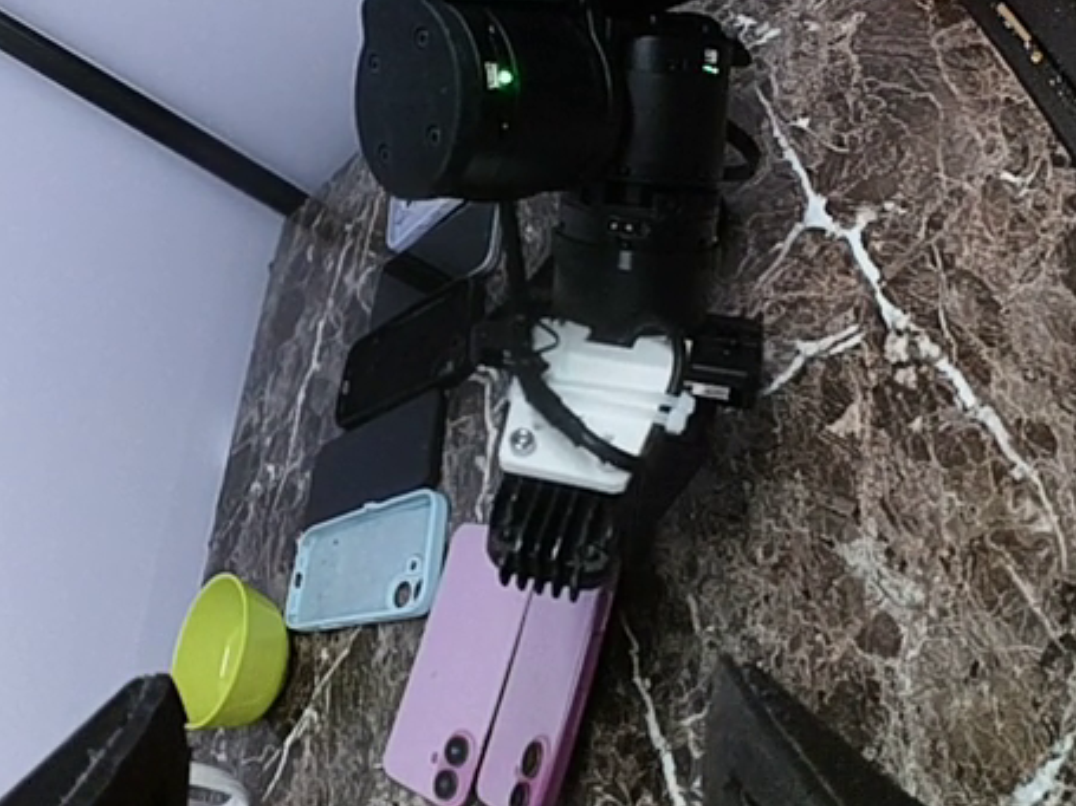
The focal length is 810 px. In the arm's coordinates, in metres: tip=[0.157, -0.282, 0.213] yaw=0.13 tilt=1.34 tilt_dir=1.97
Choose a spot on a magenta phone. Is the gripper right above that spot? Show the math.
Magenta phone: at (455, 686)
Spot straight below the gripper: (943, 770)
Offset right in the image ≈ -0.218 m
Offset up in the image ≈ 0.100 m
Image right, in the arm's axes = (cos(yaw), sin(yaw)) = (cos(0.13), sin(0.13)) = (0.992, 0.130)
Image up, in the arm's axes = (-sin(yaw), cos(yaw)) = (-0.130, 0.992)
Move = offset right × image right + offset up × image up = -0.218 × (0.992, 0.130) + 0.100 × (-0.130, 0.992) = (-0.229, 0.071) m
New position = tip + move = (0.157, -0.282) + (-0.229, 0.071) = (-0.072, -0.211) m
Distance to move = √((-0.229)² + 0.071²) = 0.240 m
Lined up (within 0.02 m)? 0.240 ≥ 0.02, so no
